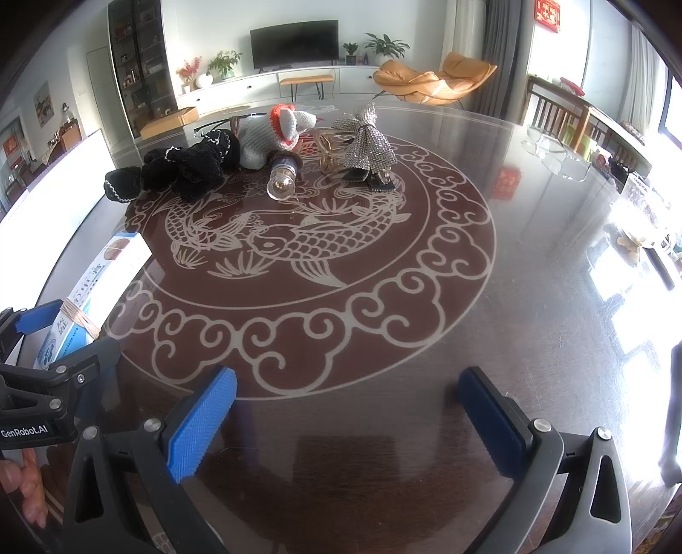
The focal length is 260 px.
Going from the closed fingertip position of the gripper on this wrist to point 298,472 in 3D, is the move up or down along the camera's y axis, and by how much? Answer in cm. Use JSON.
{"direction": "down", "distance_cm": 3.9}

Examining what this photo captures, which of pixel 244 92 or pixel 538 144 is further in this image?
pixel 244 92

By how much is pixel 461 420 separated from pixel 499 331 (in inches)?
2.21

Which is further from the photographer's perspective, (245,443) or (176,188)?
(176,188)

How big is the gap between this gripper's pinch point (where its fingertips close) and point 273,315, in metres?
0.047

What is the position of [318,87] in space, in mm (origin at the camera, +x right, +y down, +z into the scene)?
(-261, -2000, 1972)

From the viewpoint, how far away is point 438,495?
8.1cm

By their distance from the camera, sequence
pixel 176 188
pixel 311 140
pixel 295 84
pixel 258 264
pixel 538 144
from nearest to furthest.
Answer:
pixel 258 264 → pixel 176 188 → pixel 311 140 → pixel 538 144 → pixel 295 84

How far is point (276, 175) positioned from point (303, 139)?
13.5 cm

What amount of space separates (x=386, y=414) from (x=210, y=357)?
0.091 meters

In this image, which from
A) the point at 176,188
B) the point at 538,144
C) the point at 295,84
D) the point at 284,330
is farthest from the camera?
the point at 295,84

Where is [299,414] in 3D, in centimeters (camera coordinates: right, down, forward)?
(-2.0, 5.4, 10.5)

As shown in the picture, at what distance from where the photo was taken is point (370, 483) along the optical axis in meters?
0.087

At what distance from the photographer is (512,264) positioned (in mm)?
158

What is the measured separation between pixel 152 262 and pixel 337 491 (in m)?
0.194

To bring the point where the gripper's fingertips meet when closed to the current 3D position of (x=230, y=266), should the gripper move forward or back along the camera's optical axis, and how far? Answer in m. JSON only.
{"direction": "forward", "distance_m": 0.027}

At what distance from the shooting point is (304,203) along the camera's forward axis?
194 mm

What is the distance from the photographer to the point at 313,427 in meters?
0.102

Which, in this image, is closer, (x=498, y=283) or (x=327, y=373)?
(x=327, y=373)

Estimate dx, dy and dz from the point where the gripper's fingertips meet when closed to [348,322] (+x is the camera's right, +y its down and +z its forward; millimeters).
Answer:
(1, -21, 4)

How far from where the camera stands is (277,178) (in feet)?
0.597

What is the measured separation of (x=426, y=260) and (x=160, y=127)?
10.205 feet

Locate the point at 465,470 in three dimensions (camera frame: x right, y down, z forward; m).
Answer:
(0.053, 0.078, 0.087)

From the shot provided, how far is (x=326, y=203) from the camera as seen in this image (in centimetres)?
19.3

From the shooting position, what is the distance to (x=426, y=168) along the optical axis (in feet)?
0.764

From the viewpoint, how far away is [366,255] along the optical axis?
16.1 cm

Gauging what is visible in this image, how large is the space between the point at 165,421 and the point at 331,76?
2.851 m
